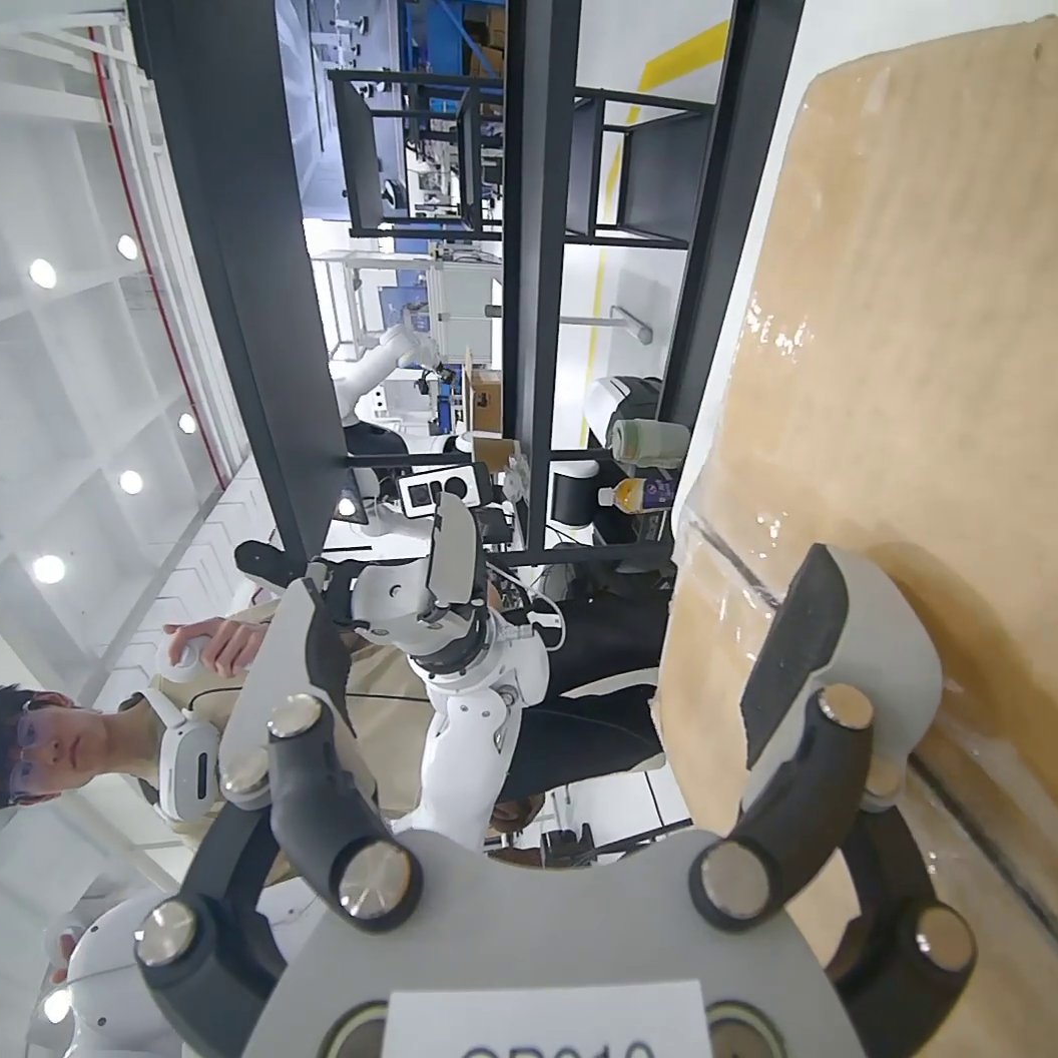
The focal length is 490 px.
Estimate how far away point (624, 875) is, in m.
0.06
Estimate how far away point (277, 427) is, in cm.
53.7
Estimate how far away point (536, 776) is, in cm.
82.6
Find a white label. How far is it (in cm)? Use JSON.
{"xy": [614, 1019], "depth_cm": 5.0}
